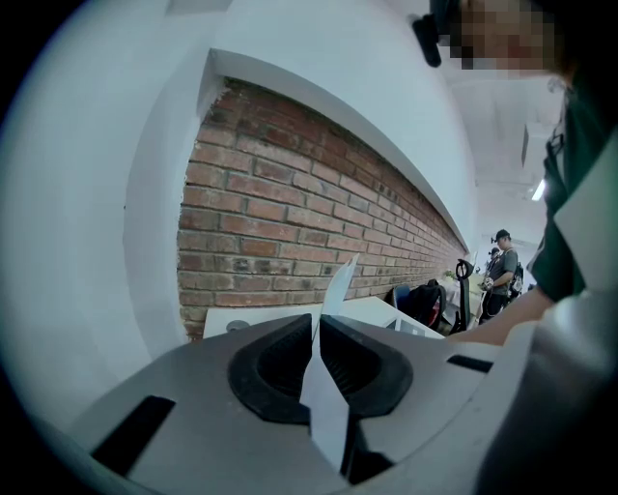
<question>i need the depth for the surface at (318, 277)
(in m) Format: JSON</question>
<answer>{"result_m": 0.566}</answer>
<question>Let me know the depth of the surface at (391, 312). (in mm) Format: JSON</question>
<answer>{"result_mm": 641}</answer>
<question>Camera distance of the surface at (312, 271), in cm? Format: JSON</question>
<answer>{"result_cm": 54.6}</answer>
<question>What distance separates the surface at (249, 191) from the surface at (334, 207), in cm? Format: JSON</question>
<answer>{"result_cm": 30.2}</answer>
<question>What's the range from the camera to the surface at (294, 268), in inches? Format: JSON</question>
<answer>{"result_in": 20.0}</answer>
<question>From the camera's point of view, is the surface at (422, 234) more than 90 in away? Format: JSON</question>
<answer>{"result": false}</answer>
